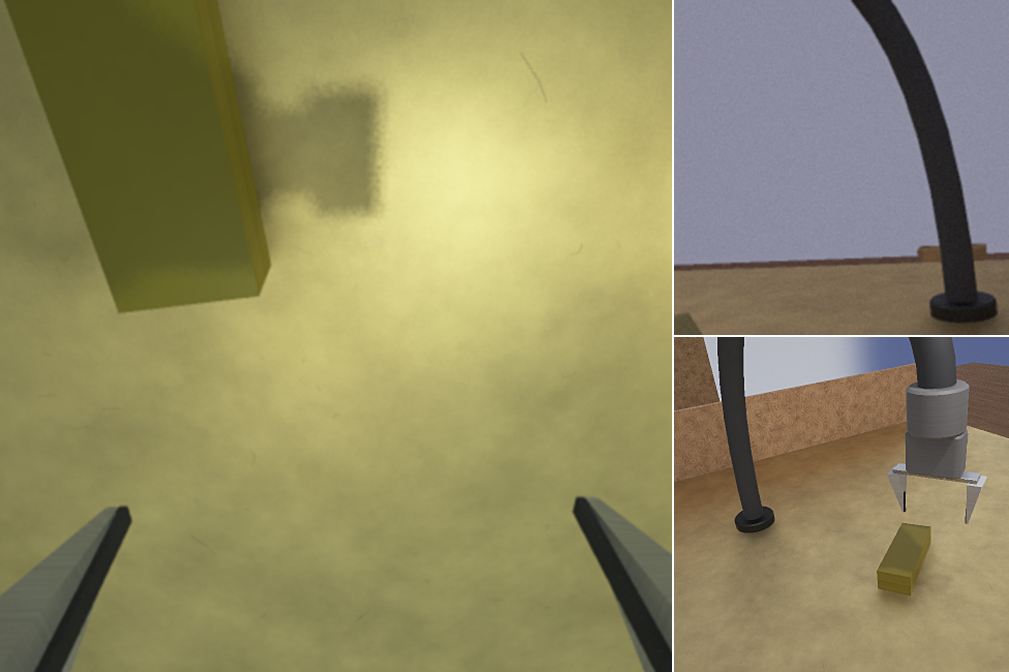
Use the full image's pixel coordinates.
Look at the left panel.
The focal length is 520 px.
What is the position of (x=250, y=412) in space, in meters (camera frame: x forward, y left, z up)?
(0.275, 0.044, -0.041)

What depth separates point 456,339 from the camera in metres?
0.254

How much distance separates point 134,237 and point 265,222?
5.7 cm

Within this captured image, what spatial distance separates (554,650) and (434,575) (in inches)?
4.84

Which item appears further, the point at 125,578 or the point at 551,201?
the point at 125,578

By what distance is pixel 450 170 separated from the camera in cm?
22.1

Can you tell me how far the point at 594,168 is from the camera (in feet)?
0.720

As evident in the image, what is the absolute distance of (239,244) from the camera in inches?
7.74

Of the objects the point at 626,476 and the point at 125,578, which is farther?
the point at 125,578

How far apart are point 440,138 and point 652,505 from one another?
0.246 metres

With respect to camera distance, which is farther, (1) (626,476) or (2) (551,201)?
(1) (626,476)

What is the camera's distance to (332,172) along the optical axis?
22.2 centimetres

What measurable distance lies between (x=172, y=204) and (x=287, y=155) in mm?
55

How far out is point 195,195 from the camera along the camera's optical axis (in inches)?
7.45

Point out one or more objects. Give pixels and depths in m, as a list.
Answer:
- block (140, 107): 0.178 m

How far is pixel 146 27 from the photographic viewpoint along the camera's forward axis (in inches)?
6.61

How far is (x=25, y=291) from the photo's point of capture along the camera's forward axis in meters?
0.248

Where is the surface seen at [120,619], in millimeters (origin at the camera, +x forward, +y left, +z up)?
(350, 145, -192)
